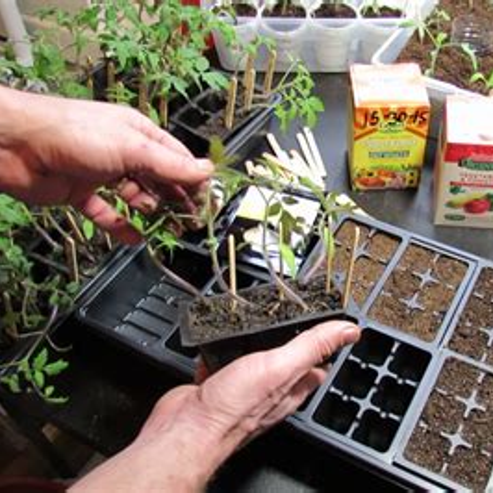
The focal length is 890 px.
Q: What distance is there between pixel x=101, y=367 and the seed starting tray cell at x=373, y=391?
A: 16.4 centimetres
B: 30.3 centimetres
C: 8.9 centimetres
A: B: 30.3 centimetres
Q: What distance is there between pixel x=401, y=360 and pixel x=113, y=414?
A: 304.0 centimetres
B: 66.4 centimetres
C: 31.0 centimetres
D: 142.1 centimetres
A: C: 31.0 centimetres
Q: Estimate depth: pixel x=101, y=367.
A: 98.0 centimetres
B: 202.8 centimetres
C: 868.0 centimetres
D: 419.5 centimetres
A: A: 98.0 centimetres
Q: So how far away from us is the seed starting tray cell at x=373, y=391 in this picture?
A: 92.3 centimetres
B: 47.6 centimetres
A: A: 92.3 centimetres
Q: Can you tell how far pixel x=19, y=156 is from the camera?
A: 335.5 centimetres
B: 85.1 centimetres
C: 42.9 centimetres
D: 169.0 centimetres
A: B: 85.1 centimetres
